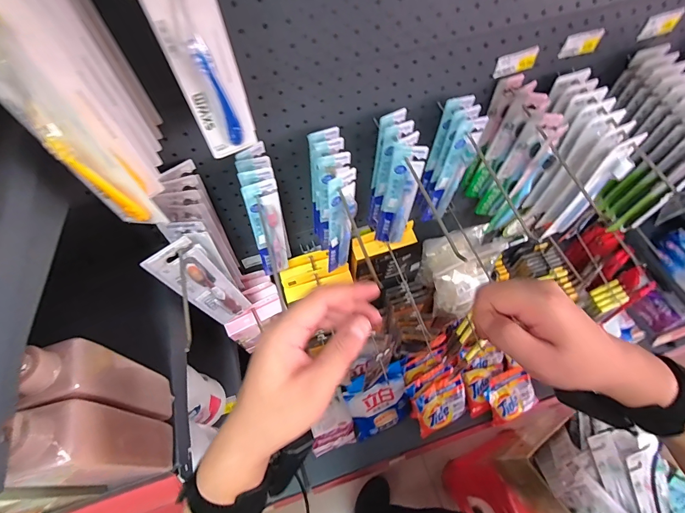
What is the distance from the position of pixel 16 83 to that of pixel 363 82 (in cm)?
35.4

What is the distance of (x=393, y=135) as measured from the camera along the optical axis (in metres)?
0.497

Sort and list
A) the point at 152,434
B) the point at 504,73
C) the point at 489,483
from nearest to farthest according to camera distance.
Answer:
1. the point at 152,434
2. the point at 504,73
3. the point at 489,483

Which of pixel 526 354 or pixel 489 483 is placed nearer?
pixel 526 354

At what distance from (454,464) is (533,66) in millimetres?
1490

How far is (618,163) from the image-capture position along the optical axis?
51.1cm

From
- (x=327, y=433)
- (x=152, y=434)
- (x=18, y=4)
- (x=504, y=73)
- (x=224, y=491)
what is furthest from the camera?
(x=327, y=433)

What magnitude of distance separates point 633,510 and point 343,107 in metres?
0.882

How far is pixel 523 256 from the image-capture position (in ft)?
3.352

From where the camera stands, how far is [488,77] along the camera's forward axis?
1.704 ft

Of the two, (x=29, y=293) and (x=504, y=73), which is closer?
(x=29, y=293)

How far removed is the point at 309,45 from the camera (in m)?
0.411

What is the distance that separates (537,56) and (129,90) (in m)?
0.523

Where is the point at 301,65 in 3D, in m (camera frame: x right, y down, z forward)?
(-0.049, -0.226, 0.426)

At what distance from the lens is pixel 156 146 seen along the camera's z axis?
1.244 feet

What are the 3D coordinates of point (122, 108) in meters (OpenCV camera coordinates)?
(-0.195, -0.131, 0.319)

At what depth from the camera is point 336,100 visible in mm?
473

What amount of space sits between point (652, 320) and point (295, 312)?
133.7cm

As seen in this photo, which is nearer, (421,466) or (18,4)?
(18,4)

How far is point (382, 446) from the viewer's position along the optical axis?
4.458ft

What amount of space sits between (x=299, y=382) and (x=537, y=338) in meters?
0.185

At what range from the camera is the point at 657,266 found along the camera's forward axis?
104.7cm

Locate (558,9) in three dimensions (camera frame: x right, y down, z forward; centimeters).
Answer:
(27.6, -31.7, 46.0)
